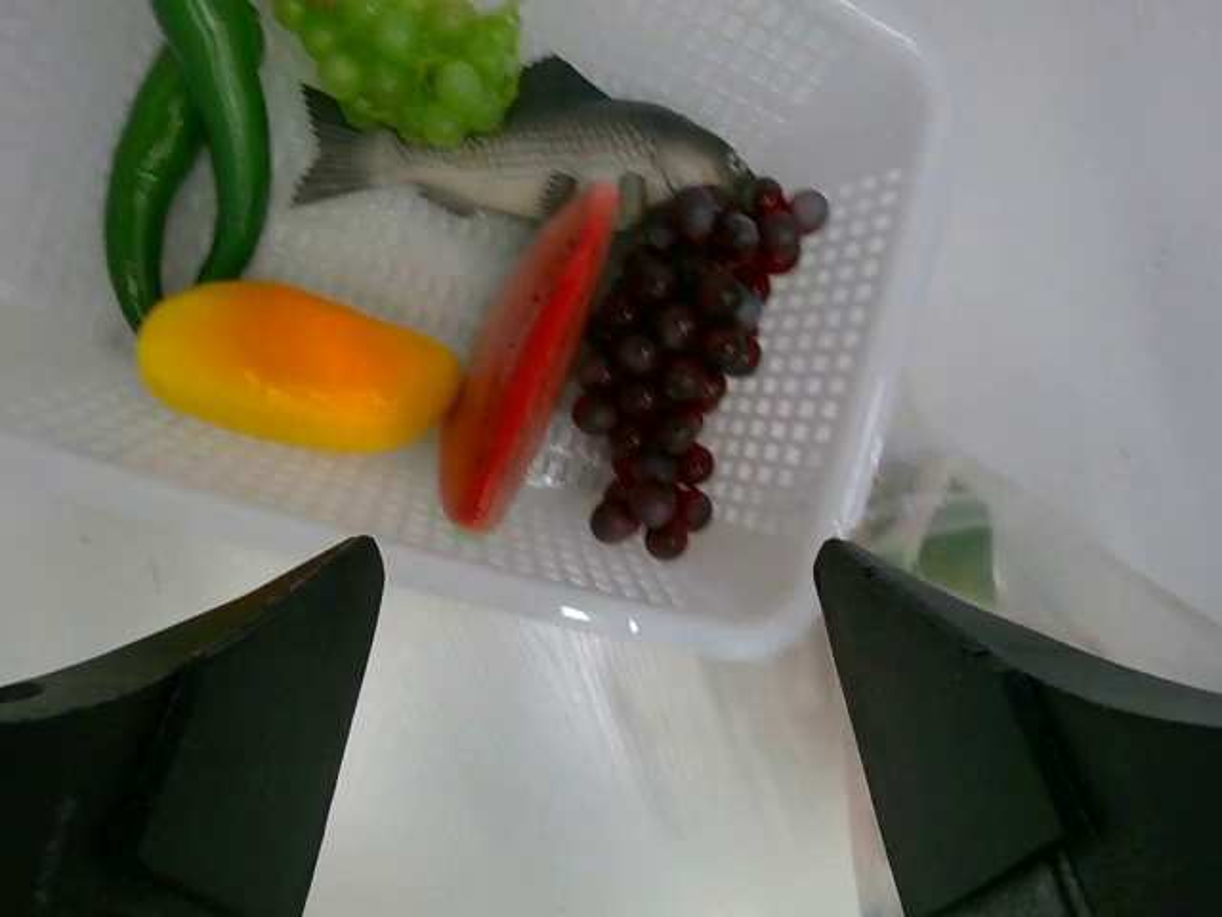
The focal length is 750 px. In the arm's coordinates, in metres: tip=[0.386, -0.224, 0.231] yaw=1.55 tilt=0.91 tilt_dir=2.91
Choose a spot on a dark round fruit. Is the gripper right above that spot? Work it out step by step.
Dark round fruit: pixel (613, 524)
Where the gripper would land: (504, 519)
Error right in the image ≈ 0.048 m
Error up in the image ≈ -0.003 m
Image right, in the arm's axes = (cos(yaw), sin(yaw)) = (cos(1.55), sin(1.55)) = (0.021, 1.000)
Image up, in the arm's axes = (-sin(yaw), cos(yaw)) = (-1.000, 0.021)
Move = error right × image right + error up × image up = 0.048 × (0.021, 1.000) + (-0.003) × (-1.000, 0.021) = (0.004, 0.048) m
Target = tip + move = (0.386, -0.224) + (0.004, 0.048) = (0.390, -0.176) m
Distance to move = √(0.004² + 0.048²) = 0.048 m
Lined up (within 0.02 m)? 0.048 ≥ 0.02, so no
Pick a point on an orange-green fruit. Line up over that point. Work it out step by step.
Orange-green fruit: pixel (260, 358)
Where the gripper would land: (504, 519)
Error right in the image ≈ -0.091 m
Error up in the image ≈ 0.059 m
Image right, in the arm's axes = (cos(yaw), sin(yaw)) = (cos(1.55), sin(1.55)) = (0.021, 1.000)
Image up, in the arm's axes = (-sin(yaw), cos(yaw)) = (-1.000, 0.021)
Move = error right × image right + error up × image up = -0.091 × (0.021, 1.000) + 0.059 × (-1.000, 0.021) = (-0.061, -0.090) m
Target = tip + move = (0.386, -0.224) + (-0.061, -0.090) = (0.325, -0.314) m
Distance to move = √((-0.061)² + (-0.090)²) = 0.109 m
Lined up before the move (within 0.02 m)? 0.109 ≥ 0.02, so no
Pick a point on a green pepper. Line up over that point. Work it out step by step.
Green pepper: pixel (159, 148)
Where the gripper would land: (504, 519)
Error right in the image ≈ -0.135 m
Error up in the image ≈ 0.145 m
Image right, in the arm's axes = (cos(yaw), sin(yaw)) = (cos(1.55), sin(1.55)) = (0.021, 1.000)
Image up, in the arm's axes = (-sin(yaw), cos(yaw)) = (-1.000, 0.021)
Move = error right × image right + error up × image up = -0.135 × (0.021, 1.000) + 0.145 × (-1.000, 0.021) = (-0.148, -0.132) m
Target = tip + move = (0.386, -0.224) + (-0.148, -0.132) = (0.238, -0.356) m
Distance to move = √((-0.148)² + (-0.132)²) = 0.198 m
Lined up before the move (within 0.02 m)? 0.198 ≥ 0.02, so no
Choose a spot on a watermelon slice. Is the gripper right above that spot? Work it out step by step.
Watermelon slice: pixel (527, 342)
Where the gripper would land: (504, 519)
Error right in the image ≈ 0.008 m
Error up in the image ≈ 0.070 m
Image right, in the arm's axes = (cos(yaw), sin(yaw)) = (cos(1.55), sin(1.55)) = (0.021, 1.000)
Image up, in the arm's axes = (-sin(yaw), cos(yaw)) = (-1.000, 0.021)
Move = error right × image right + error up × image up = 0.008 × (0.021, 1.000) + 0.070 × (-1.000, 0.021) = (-0.070, 0.009) m
Target = tip + move = (0.386, -0.224) + (-0.070, 0.009) = (0.316, -0.215) m
Distance to move = √((-0.070)² + 0.009²) = 0.071 m
Lined up (within 0.02 m)? 0.071 ≥ 0.02, so no
